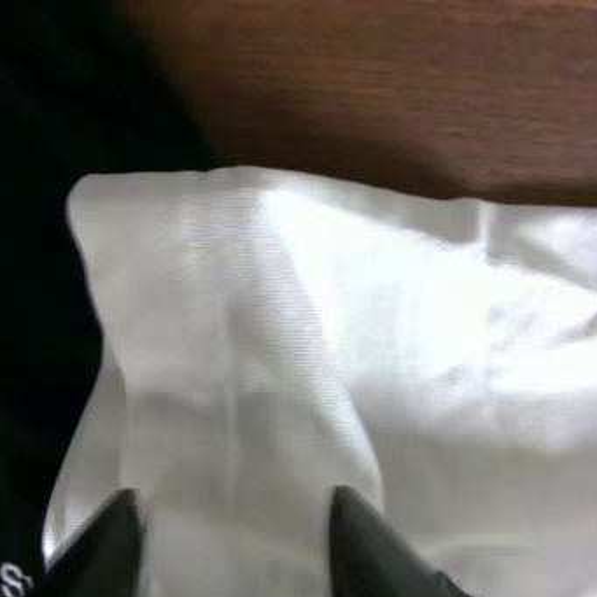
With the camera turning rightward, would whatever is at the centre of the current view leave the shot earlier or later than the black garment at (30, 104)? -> later
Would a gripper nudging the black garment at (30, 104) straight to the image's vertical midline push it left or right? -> right
